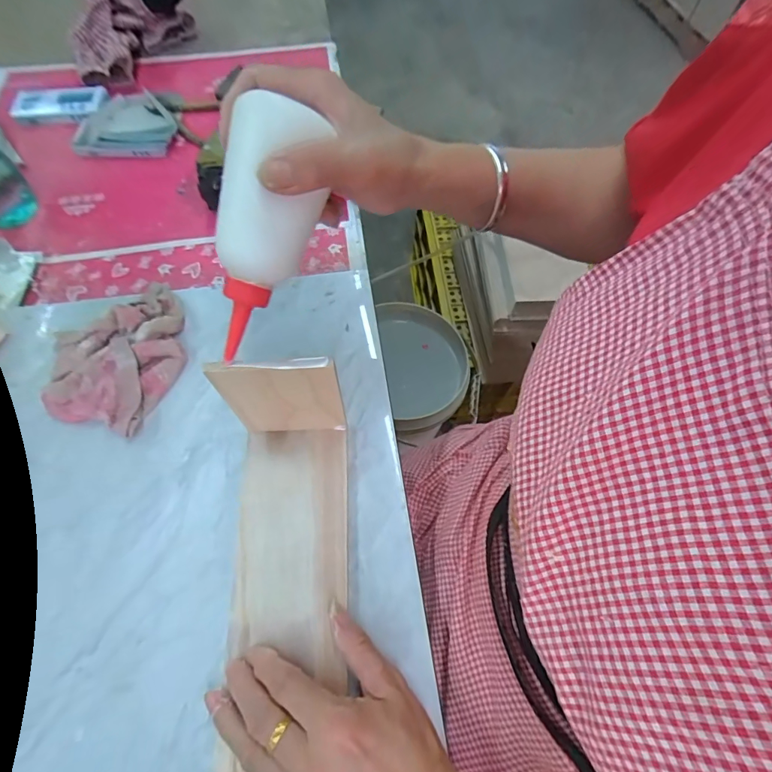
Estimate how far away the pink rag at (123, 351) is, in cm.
41.3
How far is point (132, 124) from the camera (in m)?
0.586
